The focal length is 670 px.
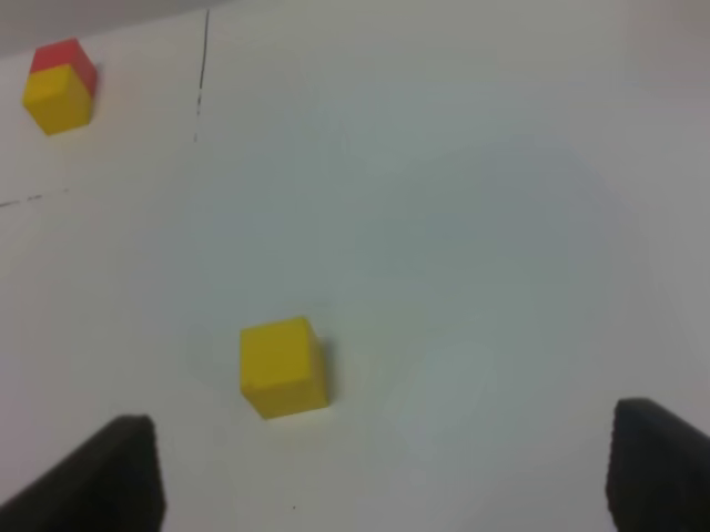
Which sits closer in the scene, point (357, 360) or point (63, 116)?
point (357, 360)

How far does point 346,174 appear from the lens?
0.53m

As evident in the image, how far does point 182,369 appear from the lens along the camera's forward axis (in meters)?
0.44

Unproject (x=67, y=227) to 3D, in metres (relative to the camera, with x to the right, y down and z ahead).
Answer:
(-0.227, -0.031, 0.533)

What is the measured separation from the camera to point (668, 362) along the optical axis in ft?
1.27

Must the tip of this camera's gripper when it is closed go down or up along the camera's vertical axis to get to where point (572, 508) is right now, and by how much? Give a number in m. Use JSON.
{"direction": "down", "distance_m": 0.094}

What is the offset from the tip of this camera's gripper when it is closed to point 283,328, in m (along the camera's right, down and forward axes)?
(-0.046, 0.006, 0.275)

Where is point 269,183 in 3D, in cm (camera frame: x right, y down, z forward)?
(-7.0, -6.6, 53.4)

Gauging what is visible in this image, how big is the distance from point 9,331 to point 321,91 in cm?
31.4

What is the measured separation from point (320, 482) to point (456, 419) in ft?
0.28

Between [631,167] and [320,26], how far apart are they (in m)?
0.33

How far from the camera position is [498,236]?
0.46 metres

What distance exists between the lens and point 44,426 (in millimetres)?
423

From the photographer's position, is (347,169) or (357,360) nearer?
(357,360)

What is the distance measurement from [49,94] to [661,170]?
1.658 feet

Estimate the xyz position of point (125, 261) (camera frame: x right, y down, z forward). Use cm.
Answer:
(-17.1, -0.4, 50.3)

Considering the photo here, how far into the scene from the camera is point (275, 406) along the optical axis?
392 mm

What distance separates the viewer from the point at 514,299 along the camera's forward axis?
0.43m

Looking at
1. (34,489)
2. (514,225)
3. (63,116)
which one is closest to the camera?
(34,489)

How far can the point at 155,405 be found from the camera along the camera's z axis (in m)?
0.42

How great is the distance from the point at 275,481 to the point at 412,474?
77 mm

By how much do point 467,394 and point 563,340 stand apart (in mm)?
66

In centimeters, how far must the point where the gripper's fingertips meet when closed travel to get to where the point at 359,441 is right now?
28.0

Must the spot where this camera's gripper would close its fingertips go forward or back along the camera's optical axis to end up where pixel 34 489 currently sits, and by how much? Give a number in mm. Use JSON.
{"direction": "back", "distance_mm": 30}

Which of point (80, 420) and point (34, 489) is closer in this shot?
point (34, 489)

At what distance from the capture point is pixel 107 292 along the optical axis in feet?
1.60

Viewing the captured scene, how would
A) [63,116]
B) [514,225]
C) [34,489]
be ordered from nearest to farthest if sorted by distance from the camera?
[34,489], [514,225], [63,116]
